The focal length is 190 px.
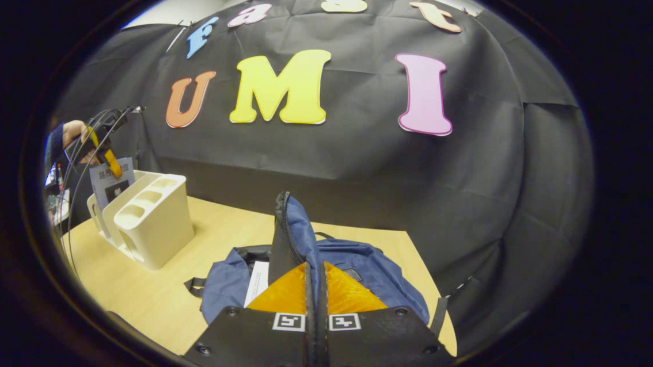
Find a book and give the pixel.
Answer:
(111,182)

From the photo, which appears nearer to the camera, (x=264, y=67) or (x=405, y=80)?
(x=405, y=80)

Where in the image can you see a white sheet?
[258, 281]

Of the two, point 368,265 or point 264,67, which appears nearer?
point 368,265

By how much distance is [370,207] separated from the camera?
0.582 meters

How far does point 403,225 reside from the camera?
578mm

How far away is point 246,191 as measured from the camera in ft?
2.081

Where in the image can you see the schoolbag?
(374, 271)

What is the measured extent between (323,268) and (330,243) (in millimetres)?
311

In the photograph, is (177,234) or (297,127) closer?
(177,234)

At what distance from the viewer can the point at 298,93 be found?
521 millimetres

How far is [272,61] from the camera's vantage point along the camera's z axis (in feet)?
1.663

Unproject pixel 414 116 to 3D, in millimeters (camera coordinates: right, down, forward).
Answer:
(248, -216, 459)

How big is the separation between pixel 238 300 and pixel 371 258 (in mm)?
297

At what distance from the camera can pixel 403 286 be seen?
0.956 ft

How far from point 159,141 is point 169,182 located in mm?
561

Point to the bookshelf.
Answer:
(149,220)

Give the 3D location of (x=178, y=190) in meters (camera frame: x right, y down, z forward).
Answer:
(-0.341, 0.009, 0.338)

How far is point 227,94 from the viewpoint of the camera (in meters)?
0.554

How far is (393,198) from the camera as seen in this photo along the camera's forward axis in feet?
1.829

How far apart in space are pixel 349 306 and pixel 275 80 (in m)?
0.663
